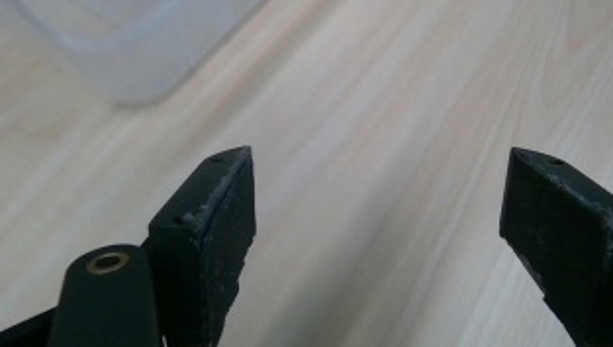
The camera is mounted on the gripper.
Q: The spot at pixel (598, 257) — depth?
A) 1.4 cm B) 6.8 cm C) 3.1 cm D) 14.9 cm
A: B)
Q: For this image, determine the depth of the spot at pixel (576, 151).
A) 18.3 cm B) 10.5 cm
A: A)
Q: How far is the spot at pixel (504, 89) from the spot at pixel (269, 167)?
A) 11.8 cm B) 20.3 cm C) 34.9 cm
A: A)
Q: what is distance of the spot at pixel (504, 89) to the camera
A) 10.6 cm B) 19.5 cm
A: B)
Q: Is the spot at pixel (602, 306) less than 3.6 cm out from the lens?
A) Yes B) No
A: B)
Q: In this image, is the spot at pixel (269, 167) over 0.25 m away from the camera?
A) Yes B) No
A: B)
